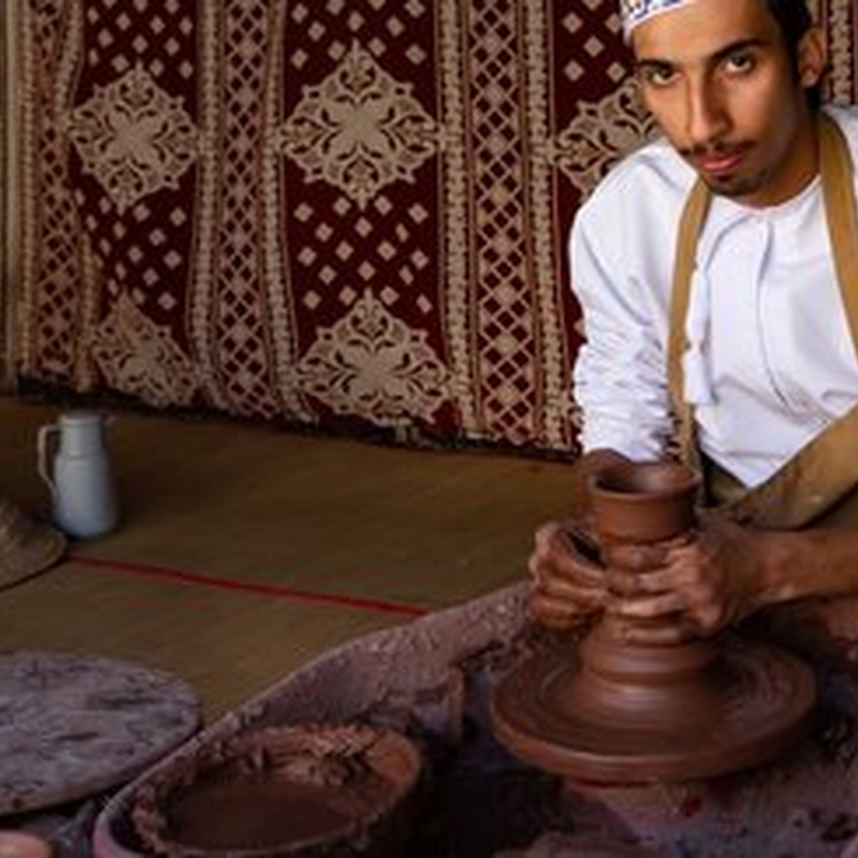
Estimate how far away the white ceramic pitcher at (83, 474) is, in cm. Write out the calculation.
Endpoints: (66, 411), (89, 539)
True span ≈ 31.1 cm
Span in pixels = √((89 − 66)² + (539 − 411)²) = 130 px
Focal length ≈ 1980 px
Depth = focal length × true span / span in pixels = 1980 × 31.1 / 130 = 473.7 cm
